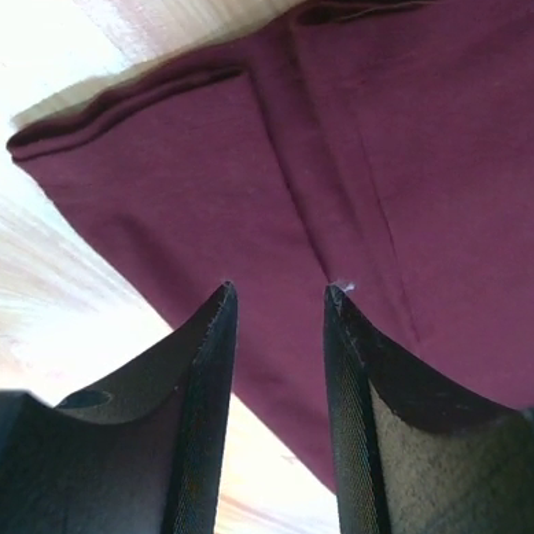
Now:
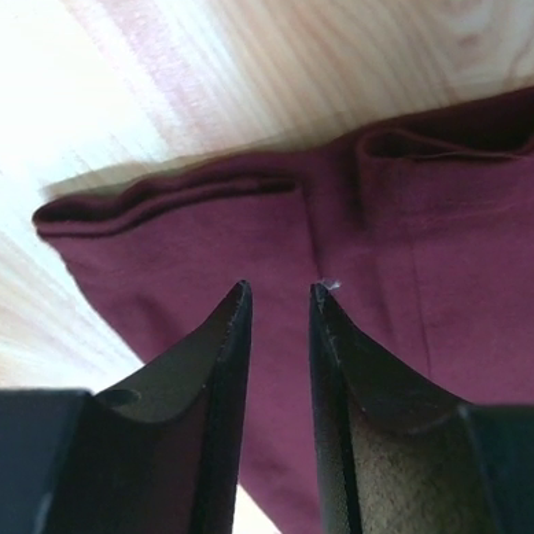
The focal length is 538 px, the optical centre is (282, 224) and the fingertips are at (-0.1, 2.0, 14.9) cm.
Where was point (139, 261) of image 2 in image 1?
[112, 170]
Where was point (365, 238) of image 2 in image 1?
[313, 118]
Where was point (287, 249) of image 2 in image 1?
[245, 137]
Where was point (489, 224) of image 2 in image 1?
[417, 80]
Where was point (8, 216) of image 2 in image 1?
out of view
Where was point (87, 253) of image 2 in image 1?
[62, 168]
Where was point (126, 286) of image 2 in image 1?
[104, 200]
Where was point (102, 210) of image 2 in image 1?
[70, 125]
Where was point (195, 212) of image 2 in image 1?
[156, 111]
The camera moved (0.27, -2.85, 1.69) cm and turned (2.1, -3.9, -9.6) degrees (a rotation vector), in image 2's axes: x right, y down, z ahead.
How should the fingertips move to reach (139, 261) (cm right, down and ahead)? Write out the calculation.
Same point in image 1: (112, 170)
Lens distortion: small
With the camera's turn undone = (112, 170) rotated by (-2.1, 3.9, 9.6) degrees = (161, 167)
Shift in y = 167 - 261 = -94 px
Pixels from centre = 167 - 224 = -57 px
Depth = (focal length * move down - pixels from centre * move ahead) / shift = (538 * (-2.85) - (-57) * 1.69) / (-94) = (-1533.3 - (-96.33)) / (-94) = -1436.97 / (-94) = 15.3 cm
Right of the camera = (x - centre x) * depth / focal length = (139 - 282) * 15.3 / 538 = -4.1 cm
Down from the camera = (y - centre y) * depth / focal length = (261 - 224) * 15.3 / 538 = 1.1 cm
From the fingertips = (right, down, depth) - fingertips = (-4.1, 1.1, 15.3) - (-0.1, 2.0, 14.9) = (-4.0, -0.9, 0.4) cm
If I closed now, would that point be between the fingertips? maybe
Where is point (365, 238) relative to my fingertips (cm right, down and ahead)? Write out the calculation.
Same point in image 1: (313, 118)
Lens distortion: small
With the camera's turn undone = (313, 118) rotated by (-2.1, 3.9, 9.6) degrees = (365, 147)
Shift in y = 147 - 238 = -91 px
Pixels from centre = 147 - 224 = -77 px
Depth = (focal length * move down - pixels from centre * move ahead) / shift = (538 * (-2.85) - (-77) * 1.69) / (-91) = (-1533.3 - (-130.13)) / (-91) = -1403.17 / (-91) = 15.4 cm
Right of the camera = (x - centre x) * depth / focal length = (365 - 282) * 15.4 / 538 = 2.4 cm
Down from the camera = (y - centre y) * depth / focal length = (238 - 224) * 15.4 / 538 = 0.4 cm
From the fingertips = (right, down, depth) - fingertips = (2.4, 0.4, 15.4) - (-0.1, 2.0, 14.9) = (2.5, -1.6, 0.5) cm
If I closed now, would that point be between the fingertips? no
